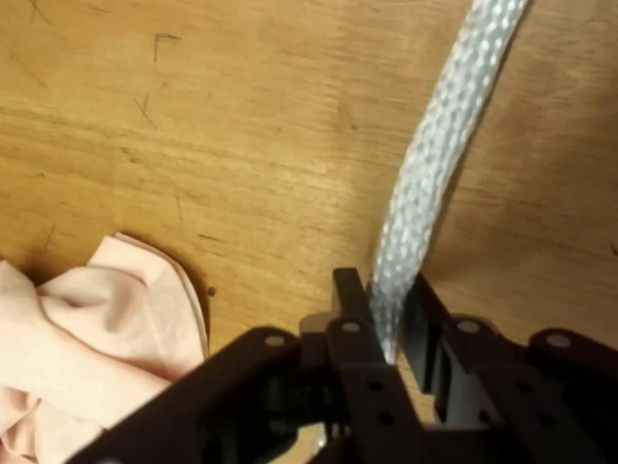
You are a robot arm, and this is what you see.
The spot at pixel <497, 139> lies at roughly 7 in from the camera.
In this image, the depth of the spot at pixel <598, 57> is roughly 6 in.
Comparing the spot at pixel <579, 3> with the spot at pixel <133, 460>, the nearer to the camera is the spot at pixel <133, 460>.
